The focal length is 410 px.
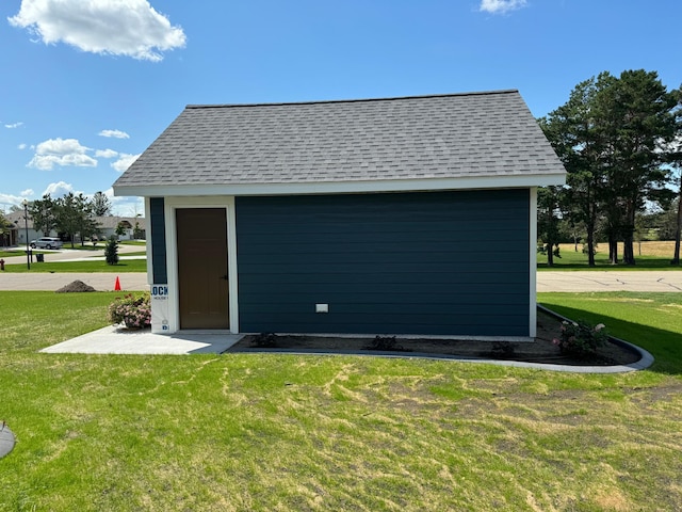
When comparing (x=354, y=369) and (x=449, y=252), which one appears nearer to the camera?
(x=354, y=369)

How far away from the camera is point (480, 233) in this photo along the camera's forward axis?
7039 millimetres

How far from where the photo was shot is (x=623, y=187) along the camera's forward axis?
27797mm

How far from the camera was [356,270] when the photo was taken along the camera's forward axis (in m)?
7.36

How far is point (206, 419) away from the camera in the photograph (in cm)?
396

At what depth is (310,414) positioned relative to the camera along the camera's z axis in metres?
4.07

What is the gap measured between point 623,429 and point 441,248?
3927mm

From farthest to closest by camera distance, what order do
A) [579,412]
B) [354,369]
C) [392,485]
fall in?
[354,369]
[579,412]
[392,485]

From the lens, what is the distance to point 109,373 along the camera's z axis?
539 cm

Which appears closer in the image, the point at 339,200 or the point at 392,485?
the point at 392,485

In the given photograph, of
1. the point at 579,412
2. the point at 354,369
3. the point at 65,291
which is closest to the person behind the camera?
the point at 579,412

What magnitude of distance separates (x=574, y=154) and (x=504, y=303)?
26.2 metres

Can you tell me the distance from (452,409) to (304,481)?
6.06 ft

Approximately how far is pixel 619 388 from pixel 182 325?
705cm

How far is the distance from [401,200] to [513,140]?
93.5 inches

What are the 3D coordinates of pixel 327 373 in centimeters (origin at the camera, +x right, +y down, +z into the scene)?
(-17, 150, 525)

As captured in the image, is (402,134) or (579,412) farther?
(402,134)

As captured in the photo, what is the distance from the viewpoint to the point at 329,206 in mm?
7371

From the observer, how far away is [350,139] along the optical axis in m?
8.25

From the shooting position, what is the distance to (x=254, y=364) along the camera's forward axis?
5.66 meters

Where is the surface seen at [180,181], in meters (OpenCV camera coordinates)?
(-2.83, -1.31, 7.26)

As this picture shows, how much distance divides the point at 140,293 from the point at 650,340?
45.9 feet

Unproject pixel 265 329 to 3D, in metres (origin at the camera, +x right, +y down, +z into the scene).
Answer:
(-1.39, 1.35, 7.59)
